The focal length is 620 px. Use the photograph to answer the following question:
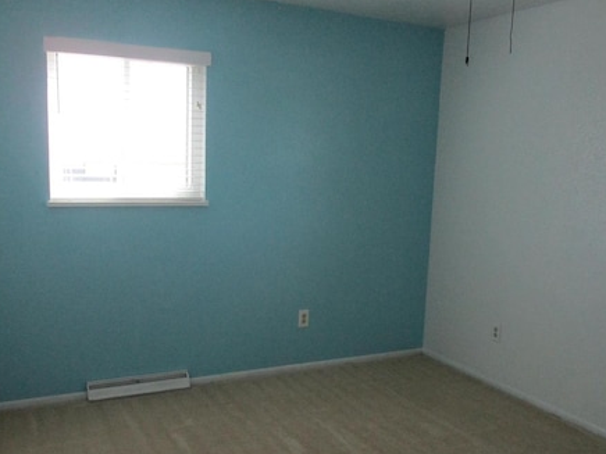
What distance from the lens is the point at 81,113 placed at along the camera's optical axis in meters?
3.53

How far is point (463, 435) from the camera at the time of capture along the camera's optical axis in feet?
10.7

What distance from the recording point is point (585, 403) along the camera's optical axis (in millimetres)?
3417

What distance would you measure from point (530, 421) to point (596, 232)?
3.72 ft

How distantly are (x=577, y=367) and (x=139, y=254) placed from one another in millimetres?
2621

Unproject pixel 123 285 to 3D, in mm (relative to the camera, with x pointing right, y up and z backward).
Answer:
(-1056, -346, -3674)

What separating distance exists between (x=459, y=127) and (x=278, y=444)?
2.52 meters

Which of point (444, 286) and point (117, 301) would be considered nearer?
point (117, 301)

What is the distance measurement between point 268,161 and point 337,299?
1085 mm

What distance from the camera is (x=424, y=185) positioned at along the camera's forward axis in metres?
4.57

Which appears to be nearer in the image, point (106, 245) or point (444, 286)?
point (106, 245)

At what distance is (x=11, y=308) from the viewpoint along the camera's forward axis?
3.42 metres

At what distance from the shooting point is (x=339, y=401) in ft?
12.1

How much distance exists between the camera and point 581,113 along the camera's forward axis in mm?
3472

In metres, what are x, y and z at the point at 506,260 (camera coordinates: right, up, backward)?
(1.31, -0.22, -3.97)

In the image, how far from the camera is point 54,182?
3.51 meters

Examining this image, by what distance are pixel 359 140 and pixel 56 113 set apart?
6.29 feet

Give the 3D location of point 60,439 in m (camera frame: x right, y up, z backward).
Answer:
(-1.21, -1.07, -3.09)

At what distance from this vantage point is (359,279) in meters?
4.42

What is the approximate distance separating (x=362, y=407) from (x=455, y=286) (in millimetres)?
1255

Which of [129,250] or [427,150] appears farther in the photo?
[427,150]
